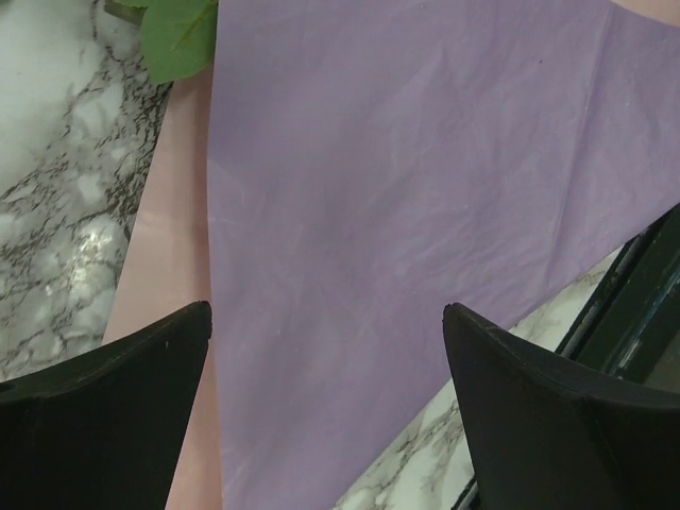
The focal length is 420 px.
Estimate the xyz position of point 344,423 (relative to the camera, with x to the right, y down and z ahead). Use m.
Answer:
(0.002, 0.128, 0.325)

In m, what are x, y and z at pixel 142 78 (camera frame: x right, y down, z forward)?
(-0.104, -0.095, 0.214)

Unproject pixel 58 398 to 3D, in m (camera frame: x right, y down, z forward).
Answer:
(-0.049, 0.024, 0.071)

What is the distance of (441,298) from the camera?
328mm

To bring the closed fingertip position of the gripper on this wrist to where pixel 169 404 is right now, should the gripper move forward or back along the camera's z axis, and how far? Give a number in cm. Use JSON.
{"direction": "back", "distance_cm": 3.4}

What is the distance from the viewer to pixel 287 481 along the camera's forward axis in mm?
319

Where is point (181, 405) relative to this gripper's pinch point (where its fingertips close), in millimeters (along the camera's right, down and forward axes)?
(-42, 25, -26)

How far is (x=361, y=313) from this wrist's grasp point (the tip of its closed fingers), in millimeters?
157

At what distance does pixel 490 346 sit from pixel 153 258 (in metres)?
0.200

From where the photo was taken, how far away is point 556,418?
0.073m

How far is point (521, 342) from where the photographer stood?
0.105 m

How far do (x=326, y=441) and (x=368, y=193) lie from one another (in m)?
0.193

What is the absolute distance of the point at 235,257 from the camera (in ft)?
0.844

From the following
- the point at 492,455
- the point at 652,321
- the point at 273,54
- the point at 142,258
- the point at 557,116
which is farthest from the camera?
the point at 652,321

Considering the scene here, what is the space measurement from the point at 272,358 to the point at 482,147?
8.42 inches

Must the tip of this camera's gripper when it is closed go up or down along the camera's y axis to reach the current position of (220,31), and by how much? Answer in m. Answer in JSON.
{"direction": "up", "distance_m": 0.120}

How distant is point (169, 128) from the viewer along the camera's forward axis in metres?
0.225

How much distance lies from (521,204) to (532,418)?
28.2 cm

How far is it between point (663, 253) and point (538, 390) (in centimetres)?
45.9

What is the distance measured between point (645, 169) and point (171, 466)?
1.459 feet

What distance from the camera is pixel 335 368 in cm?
30.7

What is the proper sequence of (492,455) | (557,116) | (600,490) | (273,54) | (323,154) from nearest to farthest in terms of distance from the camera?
(600,490), (492,455), (273,54), (323,154), (557,116)

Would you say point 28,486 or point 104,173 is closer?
point 28,486

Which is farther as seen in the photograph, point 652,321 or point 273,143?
point 652,321

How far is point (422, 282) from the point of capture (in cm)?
31.7

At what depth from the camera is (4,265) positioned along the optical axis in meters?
0.213

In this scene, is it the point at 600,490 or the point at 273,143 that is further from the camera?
the point at 273,143
